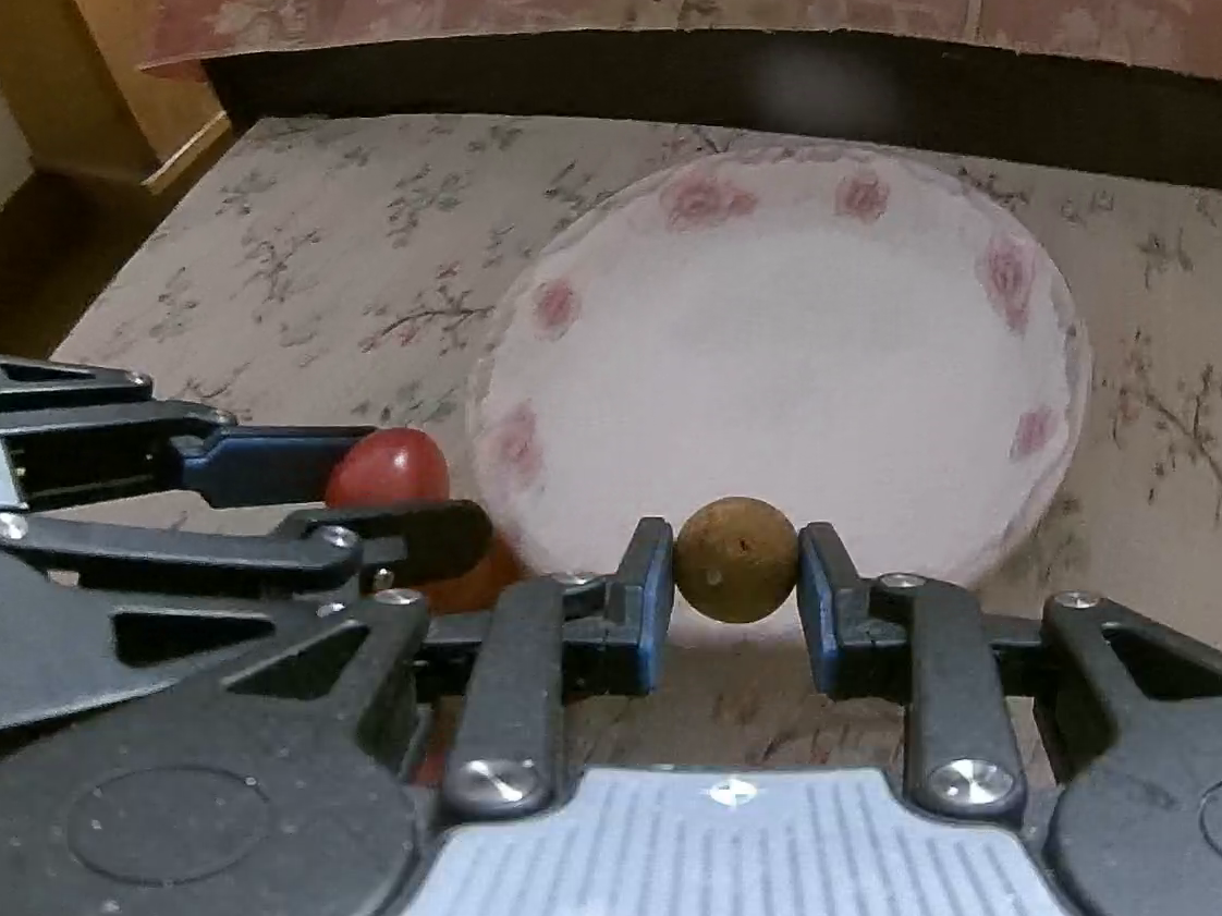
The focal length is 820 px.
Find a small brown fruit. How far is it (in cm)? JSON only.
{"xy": [735, 561], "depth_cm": 13.7}
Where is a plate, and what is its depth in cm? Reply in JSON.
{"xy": [779, 359], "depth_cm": 26.5}
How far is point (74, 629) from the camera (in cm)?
7.7
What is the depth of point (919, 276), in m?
0.269
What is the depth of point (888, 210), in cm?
28.1
